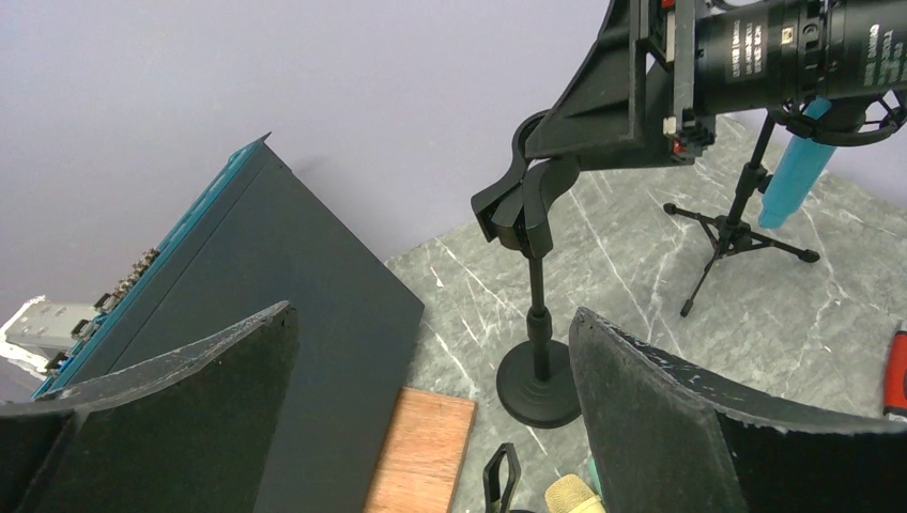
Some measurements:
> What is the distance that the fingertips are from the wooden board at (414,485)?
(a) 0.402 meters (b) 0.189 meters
a
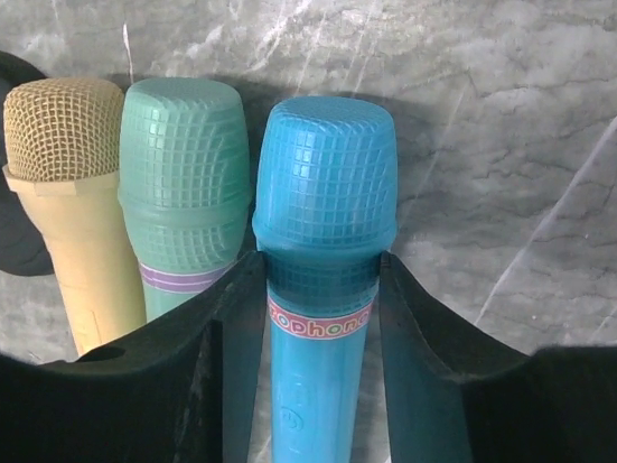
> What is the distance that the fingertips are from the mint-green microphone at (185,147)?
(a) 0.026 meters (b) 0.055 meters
b
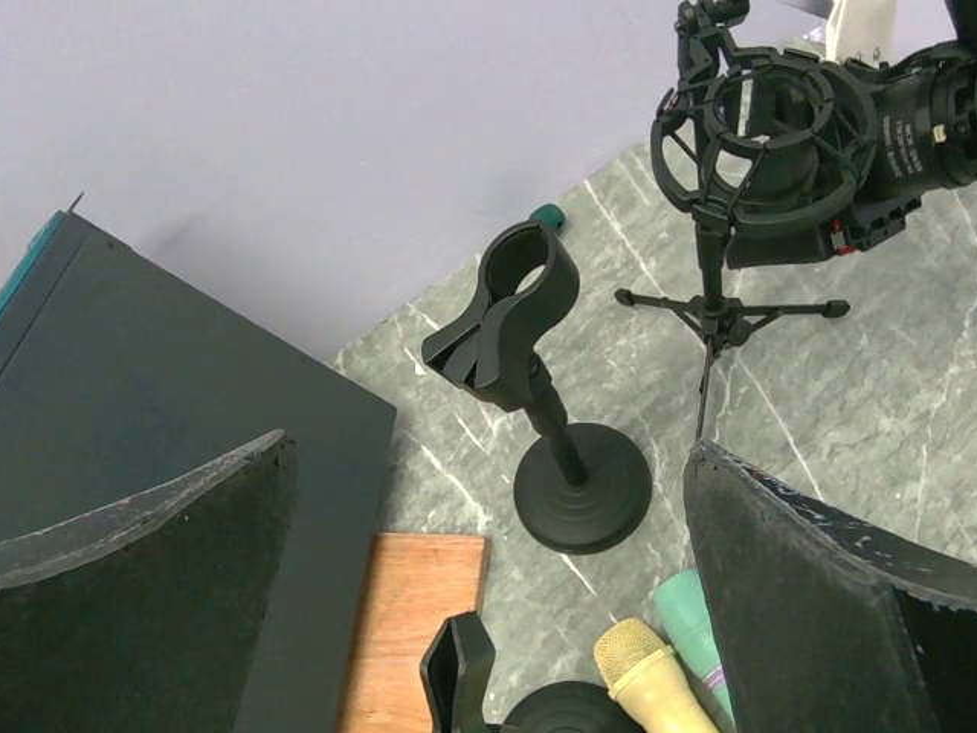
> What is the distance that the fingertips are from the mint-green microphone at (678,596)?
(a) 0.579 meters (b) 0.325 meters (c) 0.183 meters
b
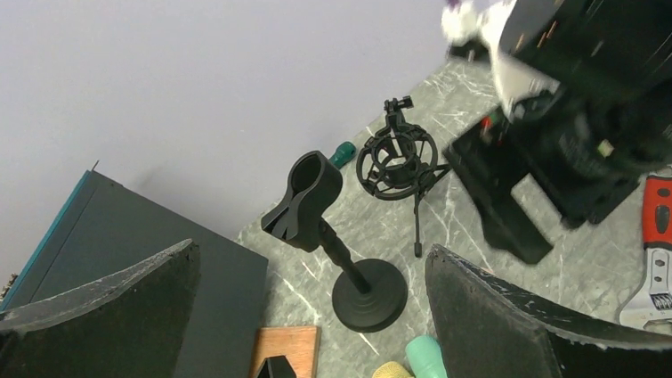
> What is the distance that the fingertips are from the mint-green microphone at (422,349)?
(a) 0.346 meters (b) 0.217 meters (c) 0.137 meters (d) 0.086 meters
a
